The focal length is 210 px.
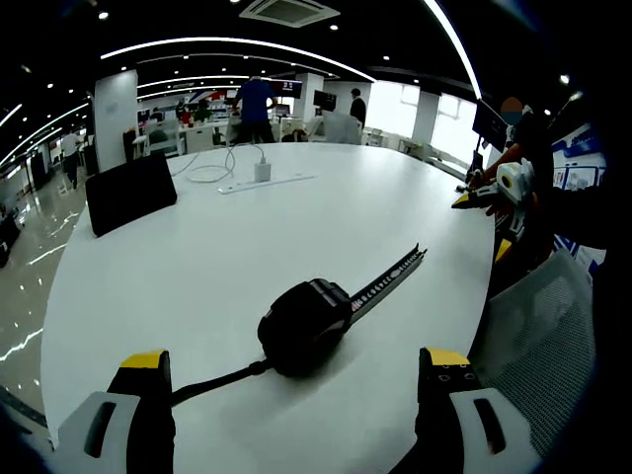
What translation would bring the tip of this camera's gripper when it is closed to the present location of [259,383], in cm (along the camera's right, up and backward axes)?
(-4.6, -7.1, -5.4)

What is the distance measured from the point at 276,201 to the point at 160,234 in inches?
10.37

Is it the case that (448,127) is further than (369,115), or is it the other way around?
(369,115)

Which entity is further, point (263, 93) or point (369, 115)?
point (369, 115)

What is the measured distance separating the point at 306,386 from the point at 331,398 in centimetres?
2.7

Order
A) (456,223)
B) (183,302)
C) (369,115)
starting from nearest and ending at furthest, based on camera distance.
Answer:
(183,302), (456,223), (369,115)

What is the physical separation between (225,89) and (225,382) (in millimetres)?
7574

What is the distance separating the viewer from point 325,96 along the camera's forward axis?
11.149 feet

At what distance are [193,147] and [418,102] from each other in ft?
18.21

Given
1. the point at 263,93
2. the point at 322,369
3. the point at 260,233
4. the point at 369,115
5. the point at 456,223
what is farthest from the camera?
the point at 369,115

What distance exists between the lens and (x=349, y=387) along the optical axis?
174 millimetres

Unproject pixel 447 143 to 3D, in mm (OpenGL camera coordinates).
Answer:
(3701, 2715, -3953)

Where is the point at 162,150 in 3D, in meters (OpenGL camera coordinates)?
(-1.894, 1.321, -2.116)

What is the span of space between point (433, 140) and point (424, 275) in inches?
229.76

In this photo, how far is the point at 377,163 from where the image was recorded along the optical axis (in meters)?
1.00

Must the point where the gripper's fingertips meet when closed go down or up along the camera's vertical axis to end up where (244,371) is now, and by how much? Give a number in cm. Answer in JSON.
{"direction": "down", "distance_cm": 6.0}

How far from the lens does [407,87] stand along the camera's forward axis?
4.04m

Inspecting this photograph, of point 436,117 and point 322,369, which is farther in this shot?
point 436,117

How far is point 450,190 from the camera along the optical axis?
0.90 meters

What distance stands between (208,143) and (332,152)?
2.59 metres

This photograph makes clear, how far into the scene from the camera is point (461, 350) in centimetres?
20.3

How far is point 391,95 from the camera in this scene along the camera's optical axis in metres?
4.49

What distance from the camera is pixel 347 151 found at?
1.14 m

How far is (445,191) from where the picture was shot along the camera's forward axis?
845 mm

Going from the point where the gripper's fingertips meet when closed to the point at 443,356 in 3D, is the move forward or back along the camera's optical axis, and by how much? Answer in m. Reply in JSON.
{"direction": "back", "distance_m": 0.036}

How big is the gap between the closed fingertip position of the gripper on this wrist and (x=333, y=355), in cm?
10.7

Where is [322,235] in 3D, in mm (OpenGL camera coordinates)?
(33, 25, -380)
